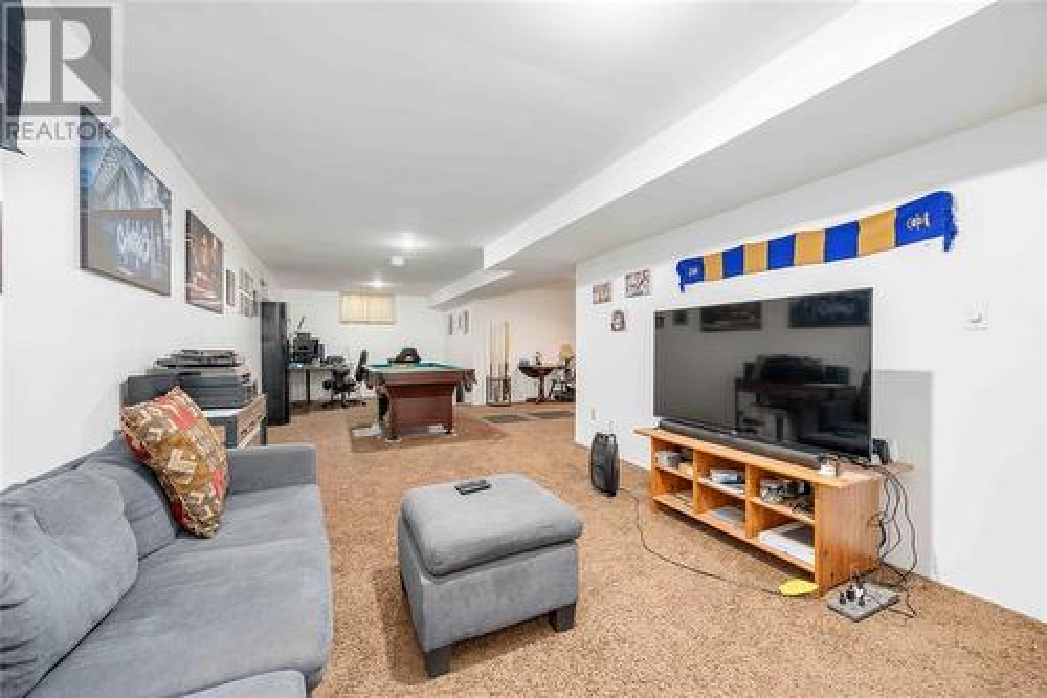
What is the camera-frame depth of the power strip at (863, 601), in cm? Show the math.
Opposite edges: (827, 604), (900, 596)
True size across the view ~ 32.9 cm
Apparent size = sqrt((900 - 827)**2 + (604 - 596)**2) = 73 px
Focal length ~ 430 px
Distance from the camera = focal length * true size / apparent size = 430 * 32.9 / 73 = 193.8 cm
